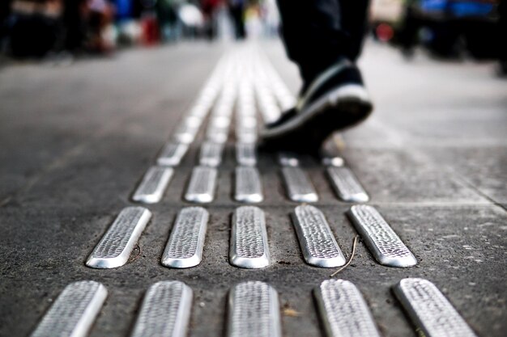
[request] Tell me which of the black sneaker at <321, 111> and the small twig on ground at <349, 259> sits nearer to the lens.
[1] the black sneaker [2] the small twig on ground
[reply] 2
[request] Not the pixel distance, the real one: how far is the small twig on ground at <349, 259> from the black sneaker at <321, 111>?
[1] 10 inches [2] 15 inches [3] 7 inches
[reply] 2
